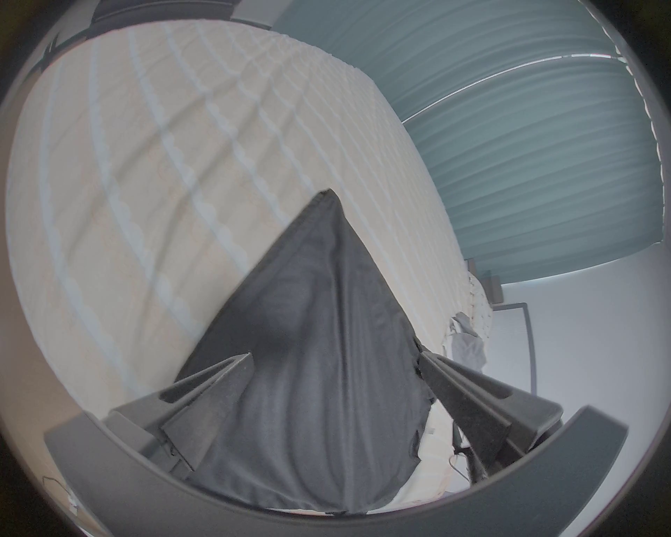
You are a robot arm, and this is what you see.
Prompt: From this vantage point, how far off is the surface at <399, 124> (mm)? A rough figure will do. Digits only.
Response: 805

Prompt: In the actual world, the surface at <202, 256> is how far from the surface at <195, 294> (mm)? A rough figure will do. Digits only.
Response: 36

Prompt: Let me know the depth of the surface at <364, 285>. Give it in mm. A rough figure will do. Digits only.
Response: 283

Prompt: What's the length of the vector from the surface at <321, 146> to the surface at <364, 285> (mm)? A rough figure will do. Digits only.
Response: 263

Prompt: How far into the scene is the surface at <321, 146>, counting from the camera (mm)? A rough figure will do. Digits only.
Response: 297

Prompt: Please tell me the depth of the surface at <196, 300> as seen from the camera. Give it in mm. A rough figure will do. Digits only.
Response: 137

Prompt: How far off is the surface at <195, 294> from whoever took this picture (mm)? A rough figure will do. Digits only.
Response: 138

Prompt: Distance of the surface at <202, 256> from the lens (mm)? A rough figure will do. Digits only.
Response: 147

